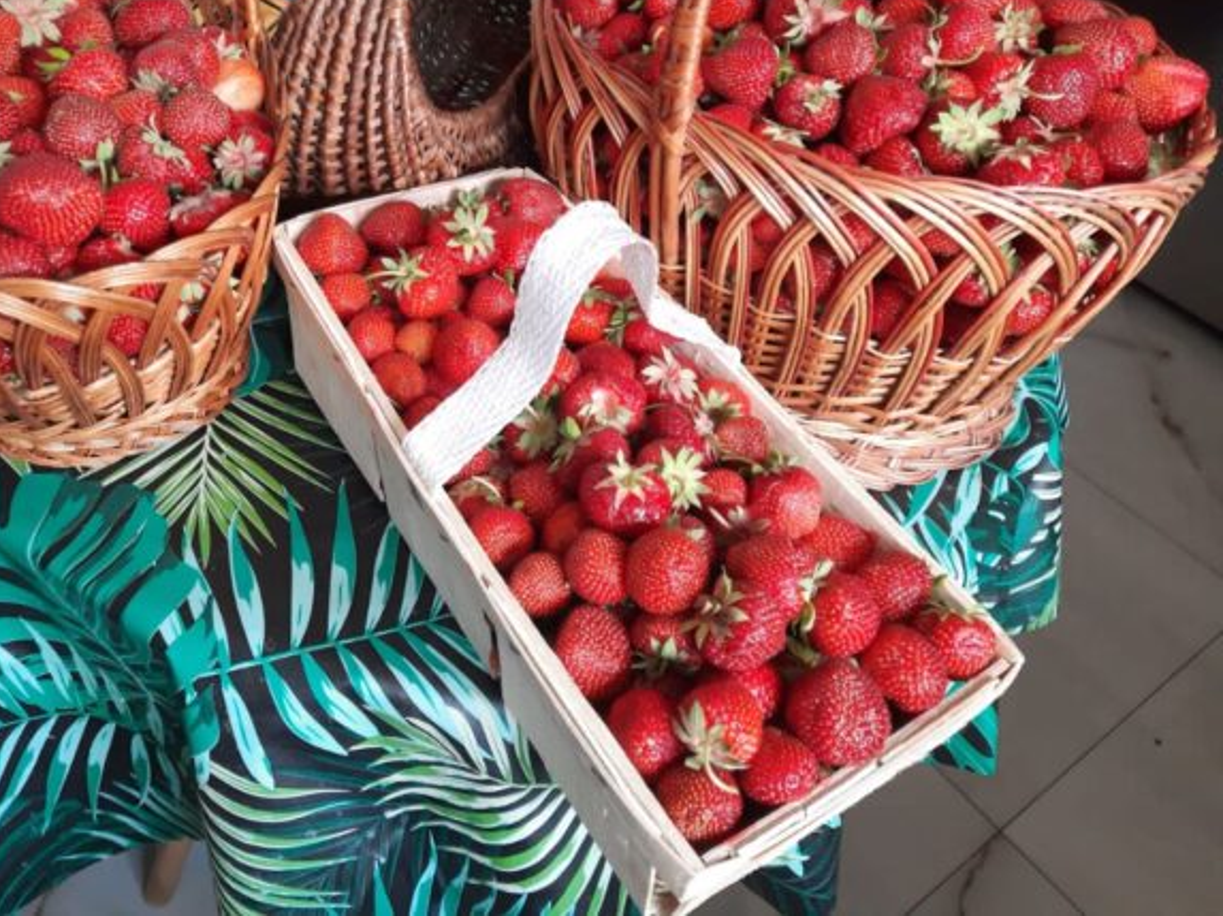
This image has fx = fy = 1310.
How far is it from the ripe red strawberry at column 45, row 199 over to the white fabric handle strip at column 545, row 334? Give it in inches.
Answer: 8.5 in
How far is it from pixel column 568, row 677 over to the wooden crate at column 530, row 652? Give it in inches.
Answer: 0.7 in
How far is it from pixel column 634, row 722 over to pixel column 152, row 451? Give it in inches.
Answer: 11.6 in
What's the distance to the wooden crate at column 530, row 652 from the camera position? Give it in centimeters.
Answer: 50.8 cm
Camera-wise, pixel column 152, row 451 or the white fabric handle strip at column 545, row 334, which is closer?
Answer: The white fabric handle strip at column 545, row 334
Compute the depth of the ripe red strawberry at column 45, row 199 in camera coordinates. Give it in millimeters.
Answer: 547 mm
